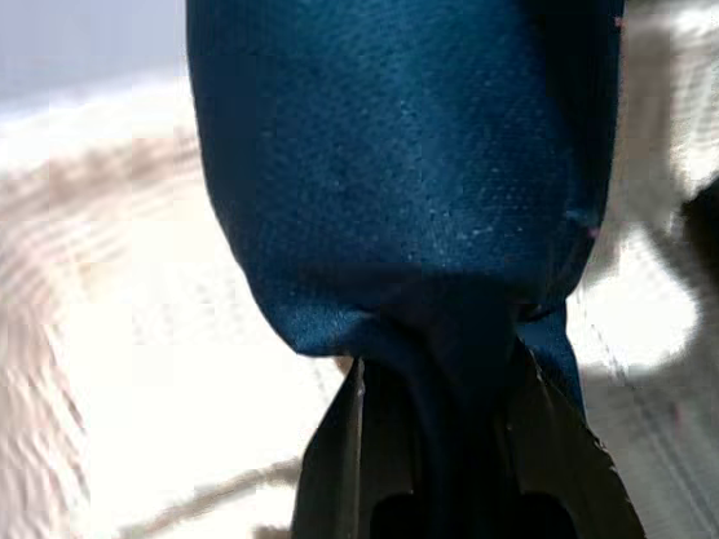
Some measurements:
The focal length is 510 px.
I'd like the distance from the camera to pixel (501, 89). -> Approximately 7.9 centimetres
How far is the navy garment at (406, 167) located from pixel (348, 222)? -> Approximately 1.3 centimetres
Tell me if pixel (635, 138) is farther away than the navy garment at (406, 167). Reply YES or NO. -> YES
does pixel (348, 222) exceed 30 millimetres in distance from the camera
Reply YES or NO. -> YES
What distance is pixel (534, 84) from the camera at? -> Approximately 8.0 centimetres
